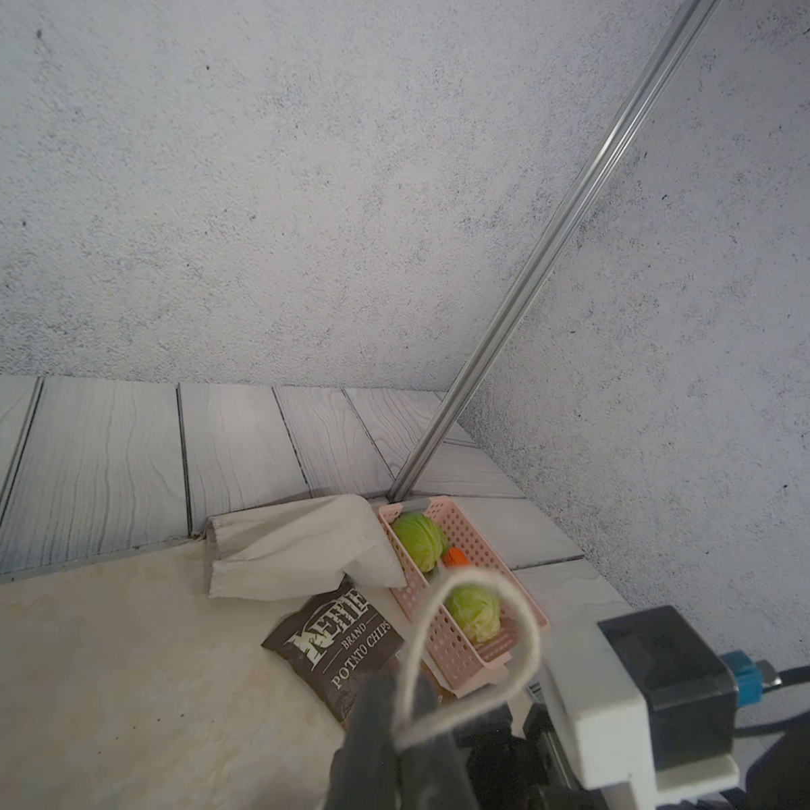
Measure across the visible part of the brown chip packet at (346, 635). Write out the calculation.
Real size ≈ 14.1 cm
Endpoints: (304, 680), (374, 608)
Apparent size = √((374 − 304)² + (680 − 608)²) = 100 px
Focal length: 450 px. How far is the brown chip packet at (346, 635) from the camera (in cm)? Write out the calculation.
Depth = focal length × real size ÷ apparent size = 450 × 14.1 ÷ 100 = 63.5 cm
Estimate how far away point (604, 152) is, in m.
0.63
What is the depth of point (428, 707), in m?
0.08
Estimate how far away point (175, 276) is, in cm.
45.8
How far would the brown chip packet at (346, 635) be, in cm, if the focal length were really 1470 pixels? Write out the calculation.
Depth = focal length × real size ÷ apparent size = 1470 × 14.1 ÷ 100 = 207.3 cm
